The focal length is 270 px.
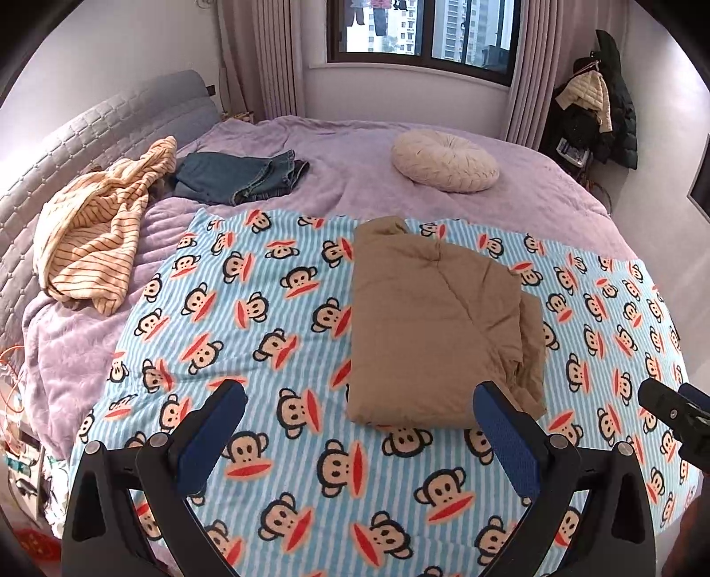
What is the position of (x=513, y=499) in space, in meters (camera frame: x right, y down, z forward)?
(0.220, 0.278, 0.266)

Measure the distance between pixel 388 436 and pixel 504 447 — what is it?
30.3cm

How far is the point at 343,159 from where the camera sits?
91.4cm

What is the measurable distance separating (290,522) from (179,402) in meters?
0.258

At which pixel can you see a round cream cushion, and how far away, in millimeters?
(444, 162), 697 millimeters

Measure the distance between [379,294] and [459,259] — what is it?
0.465ft

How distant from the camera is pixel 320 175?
826mm

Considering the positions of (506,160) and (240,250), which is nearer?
(240,250)

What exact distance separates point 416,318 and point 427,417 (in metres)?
0.130

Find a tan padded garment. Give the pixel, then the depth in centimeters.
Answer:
(437, 324), 34.9 centimeters

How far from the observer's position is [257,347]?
1.457 feet

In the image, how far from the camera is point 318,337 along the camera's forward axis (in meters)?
0.456

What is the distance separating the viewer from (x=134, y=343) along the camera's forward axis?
0.394 m

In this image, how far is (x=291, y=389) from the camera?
398 mm

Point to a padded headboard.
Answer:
(89, 129)

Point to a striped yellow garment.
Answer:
(93, 231)

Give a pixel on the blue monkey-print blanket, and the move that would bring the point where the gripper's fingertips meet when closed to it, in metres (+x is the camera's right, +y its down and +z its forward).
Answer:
(266, 337), offset (-0.157, 0.026, 0.324)

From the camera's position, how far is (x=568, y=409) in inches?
13.63

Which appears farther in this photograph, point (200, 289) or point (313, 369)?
point (200, 289)

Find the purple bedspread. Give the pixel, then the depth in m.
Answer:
(355,173), 0.822 m

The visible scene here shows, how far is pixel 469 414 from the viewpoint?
0.948 feet

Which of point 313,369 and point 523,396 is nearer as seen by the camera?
point 523,396

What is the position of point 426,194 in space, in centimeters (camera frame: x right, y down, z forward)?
(20.1, -31.7, 74.2)
